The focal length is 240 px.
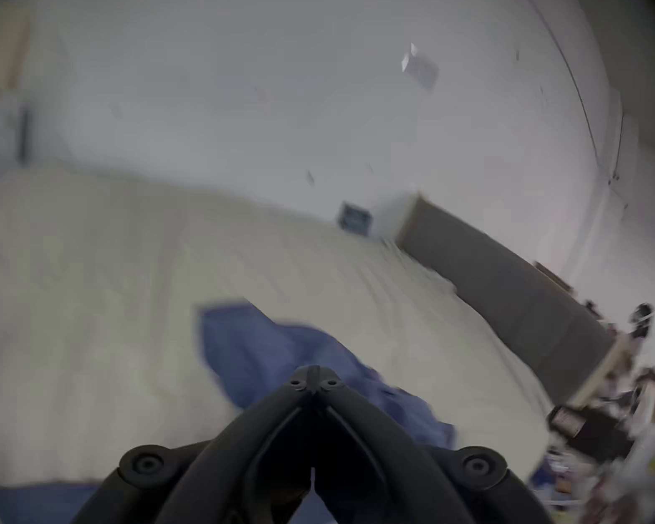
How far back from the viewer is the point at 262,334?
0.370 m

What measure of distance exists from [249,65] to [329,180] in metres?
0.665

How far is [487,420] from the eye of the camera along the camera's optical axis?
1.250ft

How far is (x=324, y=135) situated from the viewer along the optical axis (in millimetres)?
1007

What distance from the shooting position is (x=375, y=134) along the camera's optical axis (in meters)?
1.069

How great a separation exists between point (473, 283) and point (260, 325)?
819mm

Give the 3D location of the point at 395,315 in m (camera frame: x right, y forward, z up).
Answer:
(0.186, 0.626, -0.145)

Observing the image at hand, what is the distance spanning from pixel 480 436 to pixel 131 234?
0.868m

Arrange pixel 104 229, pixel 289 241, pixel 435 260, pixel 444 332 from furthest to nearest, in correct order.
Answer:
pixel 435 260 > pixel 289 241 > pixel 444 332 > pixel 104 229

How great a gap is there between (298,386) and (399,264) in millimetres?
1006

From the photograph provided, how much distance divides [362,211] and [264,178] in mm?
549

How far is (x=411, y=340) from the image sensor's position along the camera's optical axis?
21.64 inches

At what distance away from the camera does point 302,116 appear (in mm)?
931

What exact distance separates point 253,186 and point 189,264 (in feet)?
2.280

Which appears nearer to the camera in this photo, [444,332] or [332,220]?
[444,332]

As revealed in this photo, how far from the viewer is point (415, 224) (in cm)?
122.0

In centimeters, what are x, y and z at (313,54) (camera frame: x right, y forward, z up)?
(-4.2, 78.3, 91.4)

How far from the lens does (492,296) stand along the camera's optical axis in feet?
2.421

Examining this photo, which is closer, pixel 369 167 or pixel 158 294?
pixel 158 294

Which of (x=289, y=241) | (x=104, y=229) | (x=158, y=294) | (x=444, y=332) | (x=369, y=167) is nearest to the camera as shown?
(x=158, y=294)

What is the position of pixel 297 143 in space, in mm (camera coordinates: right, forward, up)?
(-130, 990, 538)

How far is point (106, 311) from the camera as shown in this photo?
242 mm
